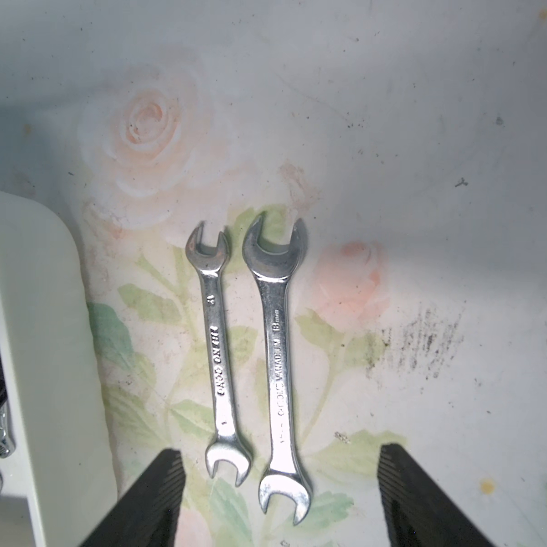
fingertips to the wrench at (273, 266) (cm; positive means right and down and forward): [0, -1, 10]
